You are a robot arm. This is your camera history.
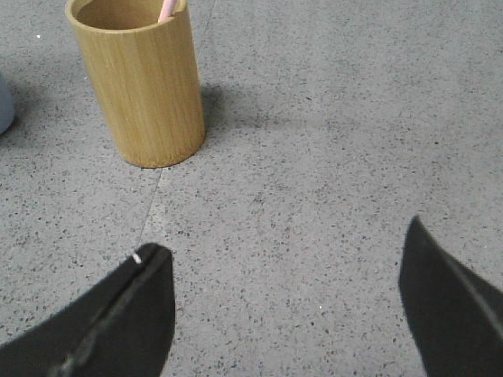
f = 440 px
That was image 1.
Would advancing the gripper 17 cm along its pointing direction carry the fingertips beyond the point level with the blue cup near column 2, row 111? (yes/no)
No.
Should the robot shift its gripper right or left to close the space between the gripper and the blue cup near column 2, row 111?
Left.
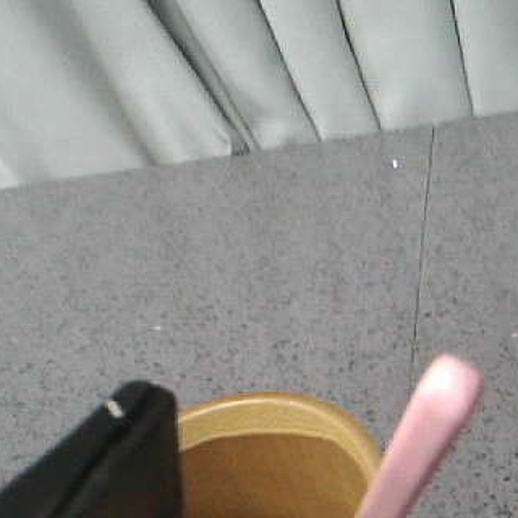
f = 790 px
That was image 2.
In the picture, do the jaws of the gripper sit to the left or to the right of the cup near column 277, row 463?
Right.
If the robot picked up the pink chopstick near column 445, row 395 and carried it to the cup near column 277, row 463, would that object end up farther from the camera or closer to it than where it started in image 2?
Farther.
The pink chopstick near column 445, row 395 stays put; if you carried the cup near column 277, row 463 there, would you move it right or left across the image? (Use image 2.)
Right.
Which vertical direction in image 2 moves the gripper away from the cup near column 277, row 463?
Up.
